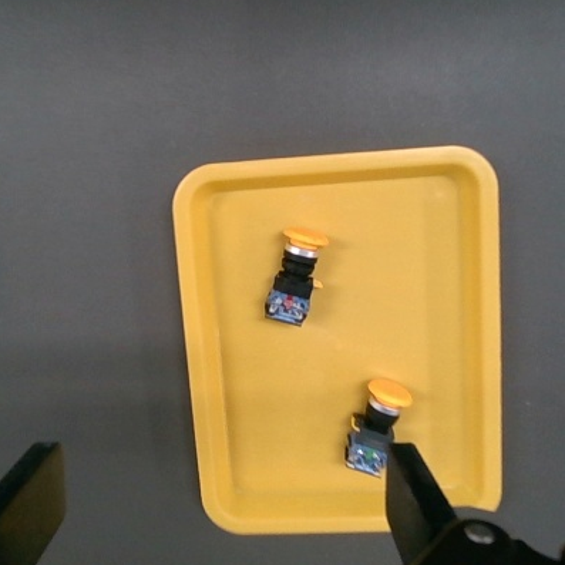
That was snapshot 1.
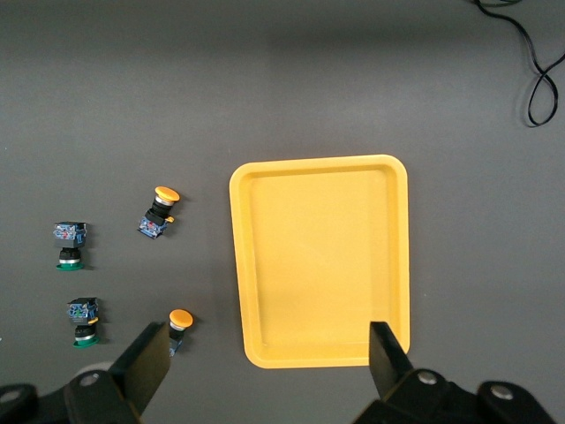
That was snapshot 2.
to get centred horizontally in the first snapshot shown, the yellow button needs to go left.
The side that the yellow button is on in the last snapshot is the left.
